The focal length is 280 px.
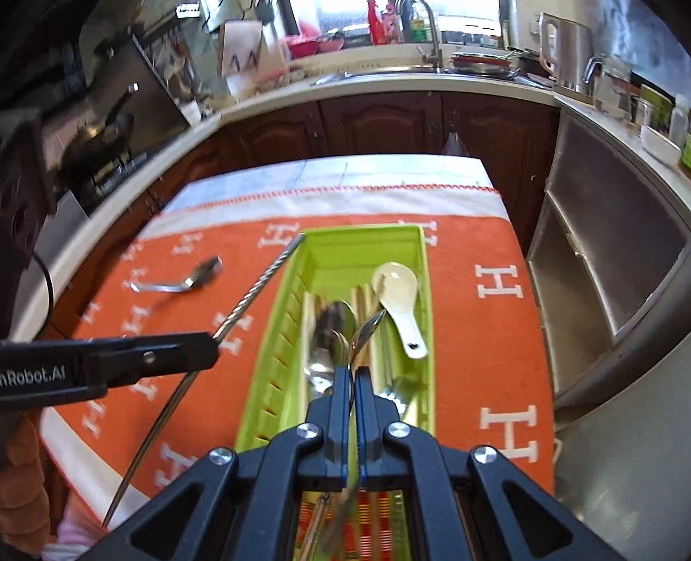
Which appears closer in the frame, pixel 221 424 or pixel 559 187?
pixel 221 424

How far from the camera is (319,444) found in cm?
7.3

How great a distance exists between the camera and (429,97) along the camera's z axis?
2.144 ft

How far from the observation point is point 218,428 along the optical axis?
0.195 metres

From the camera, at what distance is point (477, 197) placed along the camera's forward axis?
0.348 metres

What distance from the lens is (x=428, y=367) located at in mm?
159

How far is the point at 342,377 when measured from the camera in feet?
0.352

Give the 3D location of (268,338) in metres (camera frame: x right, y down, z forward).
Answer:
(-0.055, 0.041, 0.192)

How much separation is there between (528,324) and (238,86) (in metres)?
1.251

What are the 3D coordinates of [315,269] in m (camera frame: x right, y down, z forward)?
(-0.031, -0.012, 0.289)

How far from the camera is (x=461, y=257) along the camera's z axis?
27.8 centimetres

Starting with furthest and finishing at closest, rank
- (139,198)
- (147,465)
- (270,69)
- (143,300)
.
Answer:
1. (270,69)
2. (139,198)
3. (143,300)
4. (147,465)

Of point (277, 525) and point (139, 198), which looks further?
point (139, 198)

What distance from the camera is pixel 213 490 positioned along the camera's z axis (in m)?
0.049

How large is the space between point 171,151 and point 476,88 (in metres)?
0.856

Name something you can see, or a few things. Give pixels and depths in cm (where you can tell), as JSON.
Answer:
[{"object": "metal chopstick", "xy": [253, 293]}, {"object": "small metal spoon", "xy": [368, 332]}, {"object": "green tray", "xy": [418, 243]}, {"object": "white ceramic spoon", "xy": [400, 293], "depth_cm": 24.2}]

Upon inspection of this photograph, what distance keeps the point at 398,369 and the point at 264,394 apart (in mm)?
102

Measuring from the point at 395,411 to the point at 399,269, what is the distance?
0.184 meters
